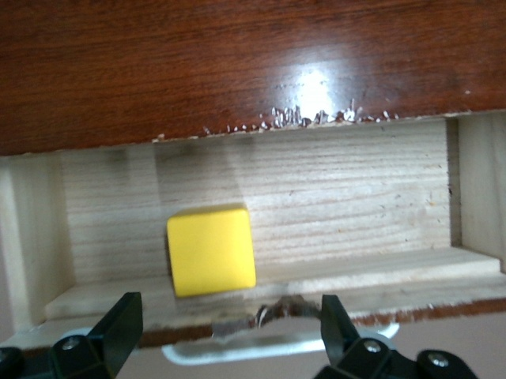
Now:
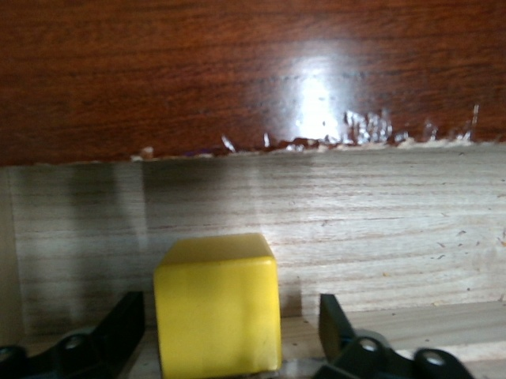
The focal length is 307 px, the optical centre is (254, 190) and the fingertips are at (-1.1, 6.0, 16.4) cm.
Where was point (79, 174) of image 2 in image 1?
[110, 164]
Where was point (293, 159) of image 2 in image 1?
[264, 146]
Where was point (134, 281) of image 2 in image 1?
[152, 241]
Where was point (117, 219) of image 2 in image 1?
[138, 196]
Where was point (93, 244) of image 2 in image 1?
[122, 214]
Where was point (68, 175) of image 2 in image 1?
[102, 165]
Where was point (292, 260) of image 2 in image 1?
[268, 222]
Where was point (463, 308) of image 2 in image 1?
[402, 253]
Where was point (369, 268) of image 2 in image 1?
[328, 226]
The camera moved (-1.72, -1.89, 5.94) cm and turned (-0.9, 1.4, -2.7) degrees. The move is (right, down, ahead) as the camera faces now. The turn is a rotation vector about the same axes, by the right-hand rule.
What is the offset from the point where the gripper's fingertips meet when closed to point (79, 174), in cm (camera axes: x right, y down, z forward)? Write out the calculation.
Match in image 1: (110, 164)
Lens distortion: small
Without the rotation = (110, 164) rotated by (0.9, -1.4, 2.7) degrees = (102, 152)
Parallax in x = 102 - 79 = 23 px
Pixels from centre = 102 - 254 = -152 px
Depth = (focal length * move right - pixels from centre * move ahead) / parallax = (307 * (-1.72) - (-152) * 5.94) / 23 = (-528.04 - (-902.88)) / 23 = 374.84 / 23 = 16.3 cm
Right of the camera = (x - centre x) * depth / focal length = (79 - 254) * 16.3 / 307 = -9.3 cm
Down from the camera = (y - centre y) * depth / focal length = (174 - 190) * 16.3 / 307 = -0.8 cm
Offset = (right, down, depth) - fingertips = (-9.3, -0.8, 16.3) - (-1.1, 6.0, 16.4) = (-8.2, -6.8, -0.1) cm
Would closing now pinch that exact spot? no
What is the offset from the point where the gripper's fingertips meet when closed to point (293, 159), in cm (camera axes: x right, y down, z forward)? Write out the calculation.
Match in image 1: (264, 146)
Lens distortion: small
Without the rotation = (264, 146) rotated by (0.9, -1.4, 2.7) degrees = (259, 141)
Parallax in x = 259 - 293 = -34 px
Pixels from centre = 259 - 254 = 5 px
Depth = (focal length * move right - pixels from centre * move ahead) / parallax = (307 * (-1.72) - 5 * 5.94) / (-34) = (-528.04 - 29.7) / (-34) = -557.74 / (-34) = 16.4 cm
Right of the camera = (x - centre x) * depth / focal length = (293 - 254) * 16.4 / 307 = 2.1 cm
Down from the camera = (y - centre y) * depth / focal length = (159 - 190) * 16.4 / 307 = -1.7 cm
Offset = (right, down, depth) - fingertips = (2.1, -1.7, 16.4) - (-1.1, 6.0, 16.4) = (3.2, -7.7, 0.0) cm
Would closing now pinch that exact spot? no
